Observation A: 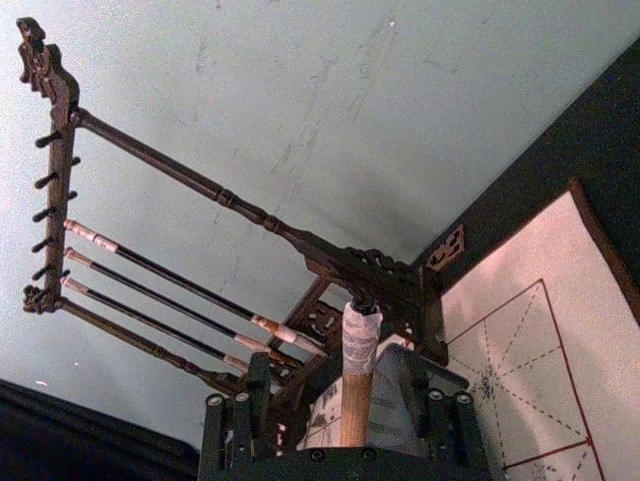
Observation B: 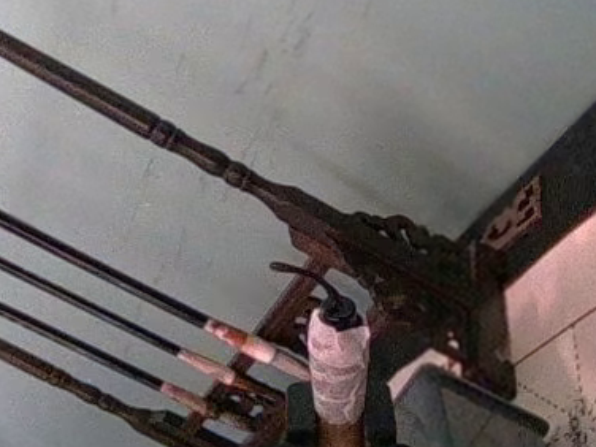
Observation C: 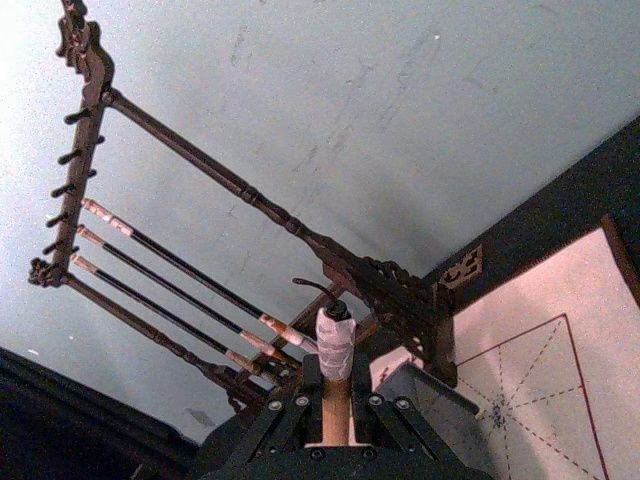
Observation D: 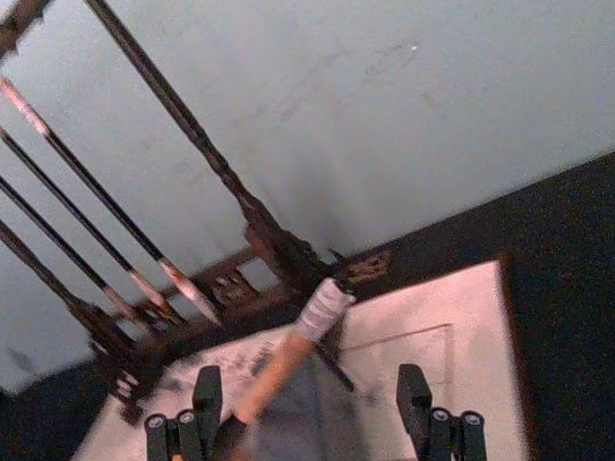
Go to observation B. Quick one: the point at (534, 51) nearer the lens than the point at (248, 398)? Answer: yes
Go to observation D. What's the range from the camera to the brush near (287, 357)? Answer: 219 mm
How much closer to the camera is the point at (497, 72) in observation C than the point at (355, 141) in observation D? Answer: 116 mm
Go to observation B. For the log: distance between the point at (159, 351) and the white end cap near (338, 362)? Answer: 509 mm
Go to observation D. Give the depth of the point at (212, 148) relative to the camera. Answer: 325 mm
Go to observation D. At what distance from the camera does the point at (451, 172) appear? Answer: 407 mm
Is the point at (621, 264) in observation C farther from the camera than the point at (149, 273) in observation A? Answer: no
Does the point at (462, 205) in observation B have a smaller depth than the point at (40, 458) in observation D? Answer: yes
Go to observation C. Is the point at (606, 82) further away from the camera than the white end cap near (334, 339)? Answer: yes
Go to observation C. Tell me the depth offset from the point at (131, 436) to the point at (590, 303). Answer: -688 mm
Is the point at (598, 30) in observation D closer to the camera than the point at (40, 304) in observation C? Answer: yes
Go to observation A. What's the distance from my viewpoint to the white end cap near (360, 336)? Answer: 151 mm
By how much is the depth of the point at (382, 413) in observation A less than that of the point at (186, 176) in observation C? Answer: 235 mm
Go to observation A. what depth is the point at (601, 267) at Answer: 206 mm
